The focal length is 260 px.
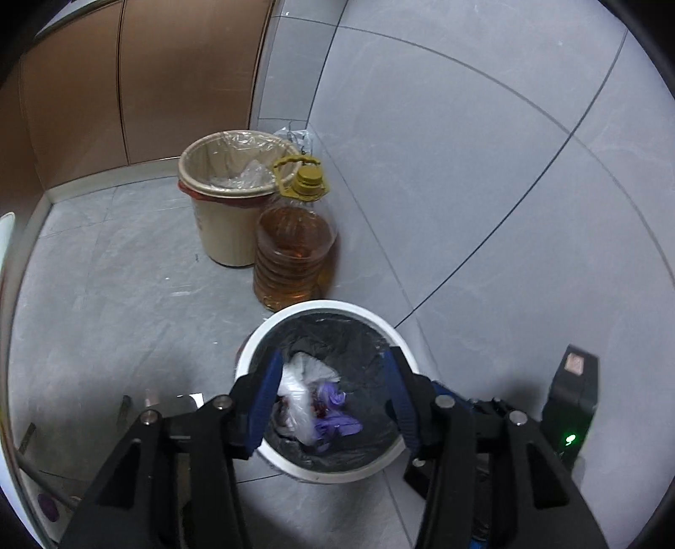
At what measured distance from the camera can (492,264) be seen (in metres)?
0.22

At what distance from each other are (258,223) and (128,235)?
0.51 m

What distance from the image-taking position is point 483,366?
24.2 centimetres

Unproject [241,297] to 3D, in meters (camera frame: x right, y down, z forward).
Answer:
(-0.229, 0.032, 0.610)

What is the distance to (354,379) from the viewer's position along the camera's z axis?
0.46 m

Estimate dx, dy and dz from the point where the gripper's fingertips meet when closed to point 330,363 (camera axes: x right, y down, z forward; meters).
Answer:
(-0.007, 0.115, 0.348)

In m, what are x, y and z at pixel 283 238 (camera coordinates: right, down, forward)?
(-0.092, -0.084, 0.460)

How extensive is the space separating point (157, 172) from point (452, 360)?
3.359 ft

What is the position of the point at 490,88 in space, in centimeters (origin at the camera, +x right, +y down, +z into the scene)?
(15.7, -19.6, 16.7)

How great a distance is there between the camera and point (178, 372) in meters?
0.47

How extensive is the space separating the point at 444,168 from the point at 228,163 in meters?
0.52

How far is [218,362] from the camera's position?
0.51 meters

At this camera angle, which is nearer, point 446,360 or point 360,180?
point 446,360

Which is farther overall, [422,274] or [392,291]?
[392,291]

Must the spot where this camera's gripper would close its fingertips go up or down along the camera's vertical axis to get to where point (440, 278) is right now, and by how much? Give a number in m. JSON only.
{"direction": "up", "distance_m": 0.042}

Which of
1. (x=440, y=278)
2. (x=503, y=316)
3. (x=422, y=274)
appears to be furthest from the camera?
(x=422, y=274)

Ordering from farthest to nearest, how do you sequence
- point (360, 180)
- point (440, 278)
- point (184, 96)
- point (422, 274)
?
point (184, 96) > point (360, 180) > point (422, 274) > point (440, 278)

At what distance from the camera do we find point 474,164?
218 mm

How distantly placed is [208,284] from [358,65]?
60.2cm

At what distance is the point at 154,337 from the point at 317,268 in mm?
415

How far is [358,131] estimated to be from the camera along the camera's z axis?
15.97 inches

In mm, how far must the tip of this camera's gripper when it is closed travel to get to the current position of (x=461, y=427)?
79

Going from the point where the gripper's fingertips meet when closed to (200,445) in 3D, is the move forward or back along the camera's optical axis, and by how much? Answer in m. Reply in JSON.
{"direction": "back", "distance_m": 0.074}

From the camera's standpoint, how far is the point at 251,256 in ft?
2.01

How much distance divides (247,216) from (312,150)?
0.27 metres

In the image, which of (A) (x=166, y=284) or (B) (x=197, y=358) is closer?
(B) (x=197, y=358)

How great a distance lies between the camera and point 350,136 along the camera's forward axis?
43.5 cm
